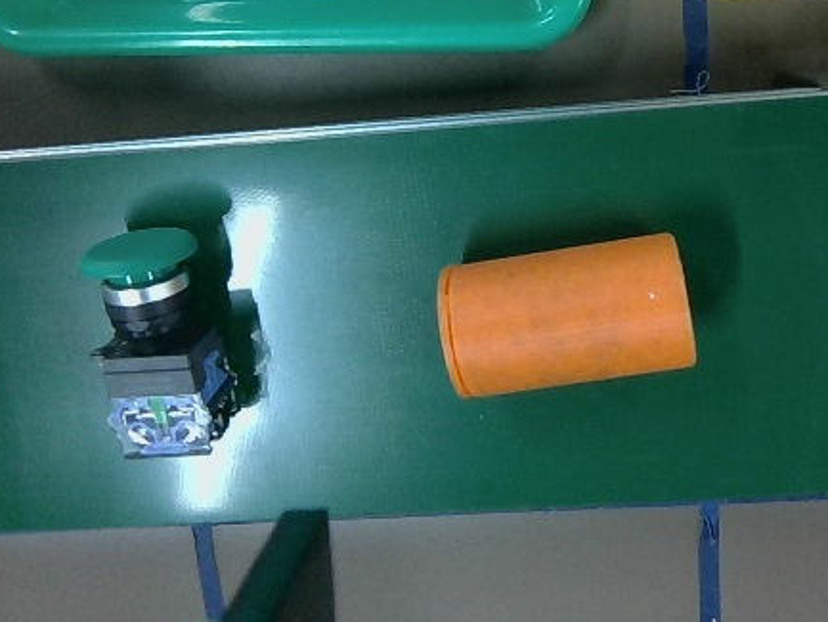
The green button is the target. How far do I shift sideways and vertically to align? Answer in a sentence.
Translate 14.6 cm to the left and 2.3 cm up.
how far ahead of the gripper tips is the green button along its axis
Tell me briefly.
Still 14.6 cm.
